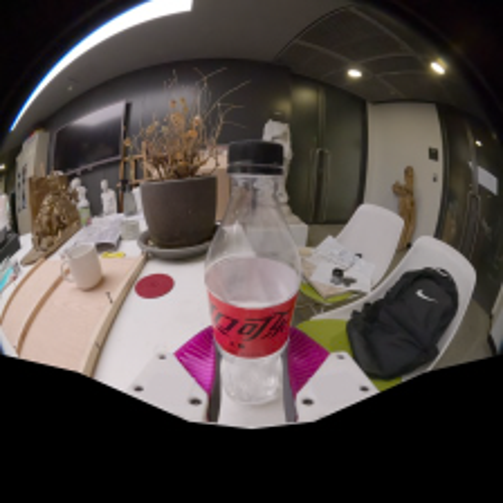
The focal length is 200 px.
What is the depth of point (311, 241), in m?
2.64
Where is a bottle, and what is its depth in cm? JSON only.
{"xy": [252, 275], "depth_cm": 8.4}
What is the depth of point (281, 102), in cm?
226.3
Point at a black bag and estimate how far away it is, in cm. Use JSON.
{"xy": [396, 333], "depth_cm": 44.8}
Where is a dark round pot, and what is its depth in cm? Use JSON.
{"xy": [178, 214], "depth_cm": 45.0}
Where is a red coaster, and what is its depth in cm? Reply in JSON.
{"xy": [156, 286], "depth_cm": 37.1}
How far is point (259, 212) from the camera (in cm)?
8.5
